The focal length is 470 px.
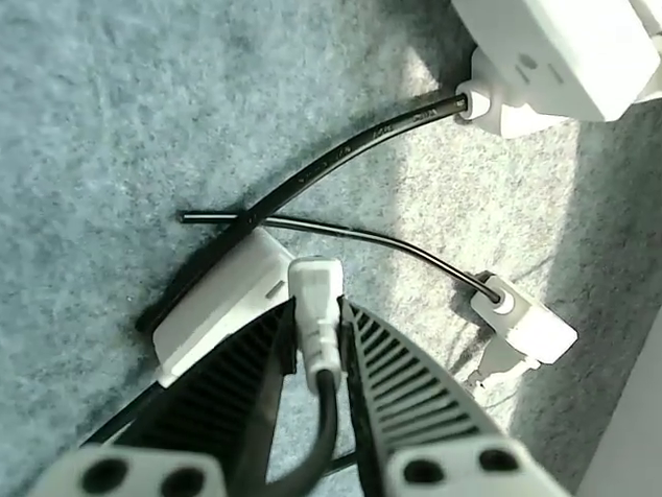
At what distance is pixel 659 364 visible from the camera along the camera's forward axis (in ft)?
1.100

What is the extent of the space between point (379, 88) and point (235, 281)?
0.073 m

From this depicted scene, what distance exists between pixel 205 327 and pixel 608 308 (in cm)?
25.7

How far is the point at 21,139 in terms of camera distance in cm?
10.9

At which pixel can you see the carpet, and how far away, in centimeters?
[102, 123], 11.5 centimeters

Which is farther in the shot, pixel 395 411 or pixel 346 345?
pixel 346 345

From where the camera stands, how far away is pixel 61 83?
10.8 centimetres

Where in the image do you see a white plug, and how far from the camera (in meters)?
[315, 283], 0.126 meters

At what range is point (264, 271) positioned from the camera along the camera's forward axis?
5.50 inches

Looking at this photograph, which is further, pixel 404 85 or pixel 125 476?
pixel 404 85

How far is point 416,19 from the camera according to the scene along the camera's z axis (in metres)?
0.139

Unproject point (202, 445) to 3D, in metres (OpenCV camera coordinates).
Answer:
(-0.022, 0.034, 0.081)

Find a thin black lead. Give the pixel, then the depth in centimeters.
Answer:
(362, 236), 16.5 centimeters

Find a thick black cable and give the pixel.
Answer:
[341, 155]

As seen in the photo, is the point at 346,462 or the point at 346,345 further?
the point at 346,462

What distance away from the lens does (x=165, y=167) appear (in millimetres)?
127

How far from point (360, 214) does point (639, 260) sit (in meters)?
0.207

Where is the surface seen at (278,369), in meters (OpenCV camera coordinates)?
(-0.012, 0.028, 0.110)

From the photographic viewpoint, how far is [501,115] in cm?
15.1

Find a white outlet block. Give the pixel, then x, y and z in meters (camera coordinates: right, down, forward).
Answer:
(211,312), at (-0.035, 0.019, 0.139)

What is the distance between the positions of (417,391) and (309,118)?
0.084 metres

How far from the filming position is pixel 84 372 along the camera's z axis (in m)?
0.146
